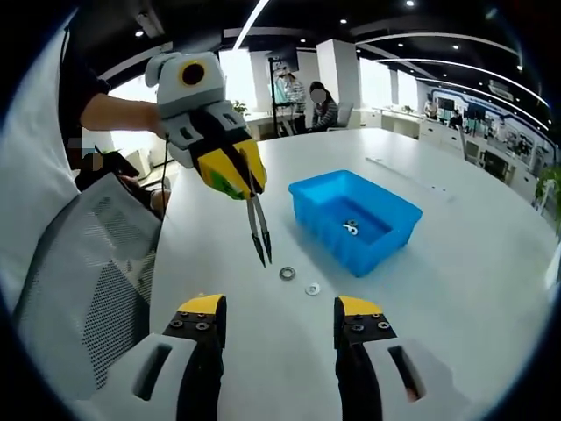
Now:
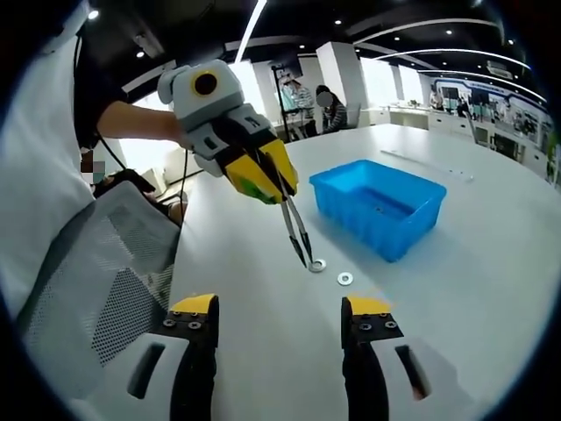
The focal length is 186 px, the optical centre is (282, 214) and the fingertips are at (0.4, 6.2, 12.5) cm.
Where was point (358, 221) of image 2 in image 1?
[331, 234]
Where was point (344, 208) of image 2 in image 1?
[320, 219]
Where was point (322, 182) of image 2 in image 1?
[300, 191]
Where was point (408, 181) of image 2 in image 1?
[386, 199]
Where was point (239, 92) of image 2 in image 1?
[222, 88]
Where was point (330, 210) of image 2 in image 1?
[306, 219]
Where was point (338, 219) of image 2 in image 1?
[313, 230]
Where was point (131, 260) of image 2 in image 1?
[114, 255]
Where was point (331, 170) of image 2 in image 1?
[311, 179]
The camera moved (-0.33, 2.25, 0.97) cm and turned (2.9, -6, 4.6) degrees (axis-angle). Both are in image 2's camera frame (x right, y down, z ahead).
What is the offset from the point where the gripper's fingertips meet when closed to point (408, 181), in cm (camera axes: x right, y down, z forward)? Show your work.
Match in image 1: (386, 199)
Lens distortion: too large to triangulate
Depth by eye ≈ 21.9 cm
Right of the camera ≈ 18.3 cm
Down from the camera ≈ -4.7 cm
Offset = (right, down, depth) − fingertips = (18.3, -4.7, 21.9) − (0.4, 6.2, 12.5) = (17.9, -10.9, 9.4) cm
Is that point where the fingertips would close? no
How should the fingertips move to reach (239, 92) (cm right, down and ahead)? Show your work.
Match in image 1: (222, 88)
Lens distortion: too large to triangulate
Depth by eye ≈ 16.3 cm
Right of the camera ≈ -4.5 cm
Down from the camera ≈ -13.0 cm
Offset = (right, down, depth) − fingertips = (-4.5, -13.0, 16.3) − (0.4, 6.2, 12.5) = (-4.9, -19.2, 3.8) cm
Is that point where the fingertips would close? no
